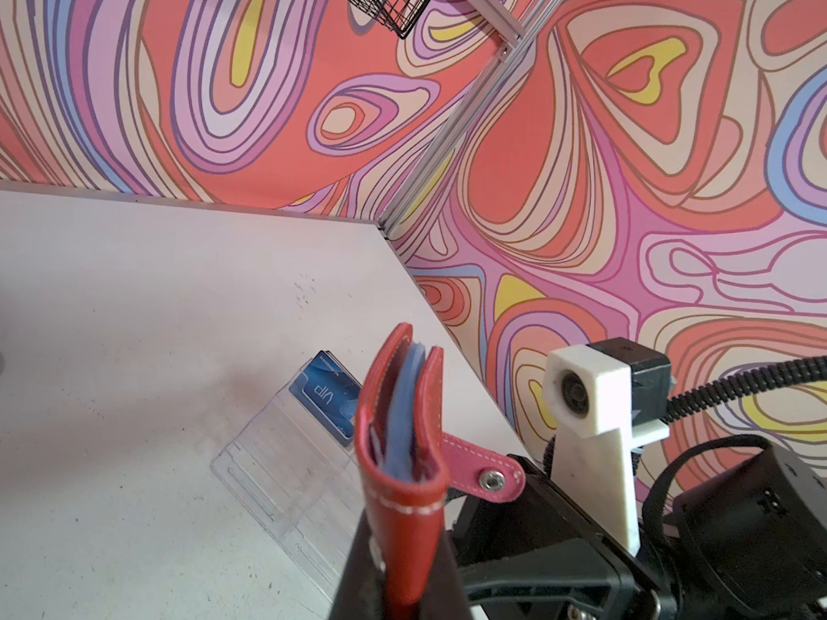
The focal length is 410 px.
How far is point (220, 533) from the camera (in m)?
0.377
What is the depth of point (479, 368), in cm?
87.3
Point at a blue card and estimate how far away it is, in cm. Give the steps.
Position in the image: (324, 387)
Edge pixels: (315, 416), (354, 379)
Size in the image = √((354 − 315)² + (416 − 379)²) = 54 px
Physical size ≈ 5.5 cm
Distance = focal length × physical size / size in the image = 410 × 5.5 / 54 = 41.8 cm
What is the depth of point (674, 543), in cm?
21.8
